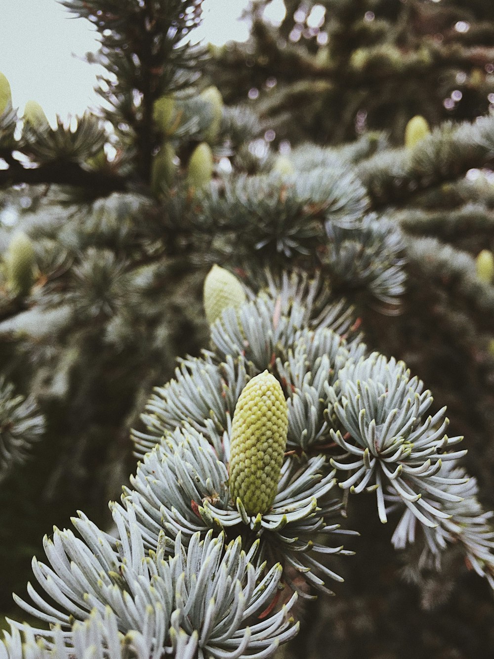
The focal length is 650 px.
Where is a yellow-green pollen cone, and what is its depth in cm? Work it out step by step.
Pixel: (258, 443)
Endpoints: (252, 515), (266, 370)
Size in pixels = √((266 - 252)² + (515 - 370)²) = 146 px
Actual size ≈ 3.7 cm
Distance from the camera = focal length × actual size / size in pixels = 650 × 3.7 / 146 = 16.5 cm
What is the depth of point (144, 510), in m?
0.16
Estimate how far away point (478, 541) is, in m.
0.20
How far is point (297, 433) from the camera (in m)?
0.19
